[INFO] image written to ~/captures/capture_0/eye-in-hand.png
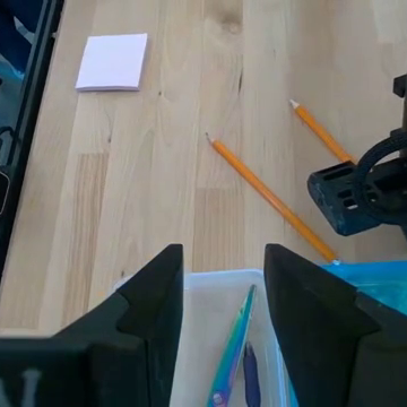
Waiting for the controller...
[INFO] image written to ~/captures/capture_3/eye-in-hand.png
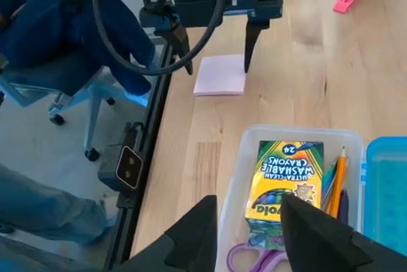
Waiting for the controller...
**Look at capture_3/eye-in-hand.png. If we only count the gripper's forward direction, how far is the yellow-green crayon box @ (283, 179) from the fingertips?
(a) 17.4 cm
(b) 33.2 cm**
a

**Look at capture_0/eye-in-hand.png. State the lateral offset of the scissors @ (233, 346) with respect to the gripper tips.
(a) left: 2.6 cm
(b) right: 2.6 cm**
b

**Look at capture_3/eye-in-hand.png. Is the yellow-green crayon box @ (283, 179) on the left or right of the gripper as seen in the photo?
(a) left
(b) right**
b

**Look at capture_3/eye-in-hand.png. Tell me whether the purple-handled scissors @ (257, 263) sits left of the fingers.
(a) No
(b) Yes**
a

